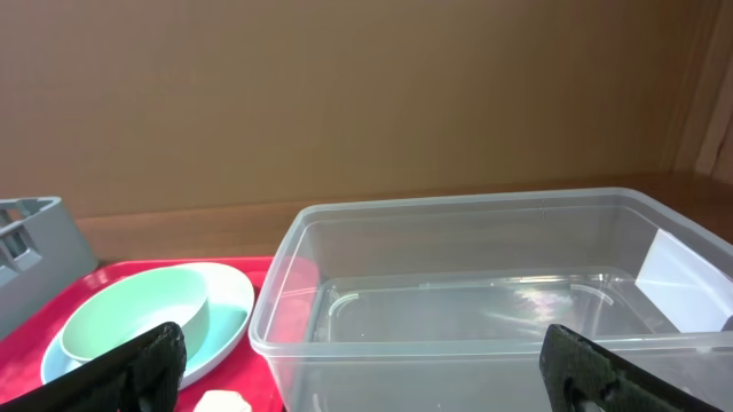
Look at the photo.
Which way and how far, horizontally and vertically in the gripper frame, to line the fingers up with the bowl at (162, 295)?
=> left: 20.7 centimeters and down: 17.0 centimeters
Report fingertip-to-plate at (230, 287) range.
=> approximately 33.4 centimeters
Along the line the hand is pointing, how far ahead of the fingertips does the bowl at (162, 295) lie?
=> approximately 23.1 centimeters
